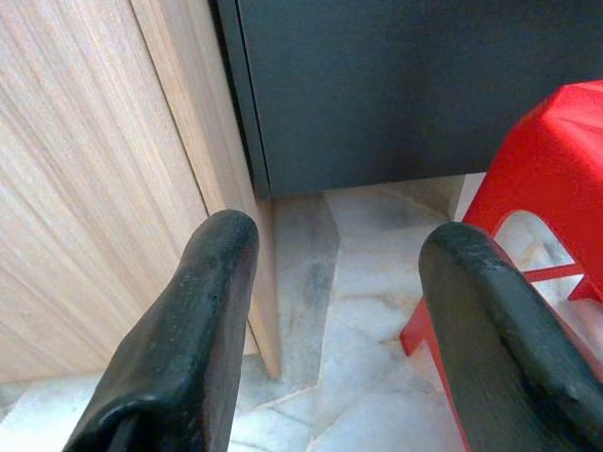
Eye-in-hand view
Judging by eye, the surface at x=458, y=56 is 44.2 centimeters from the camera.
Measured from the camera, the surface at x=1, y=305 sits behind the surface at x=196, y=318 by 36.2 centimeters.
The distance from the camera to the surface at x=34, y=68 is 24.3 centimeters.
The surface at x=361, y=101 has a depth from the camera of 47.4 centimeters.
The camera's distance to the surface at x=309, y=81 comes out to 45.0 centimeters.
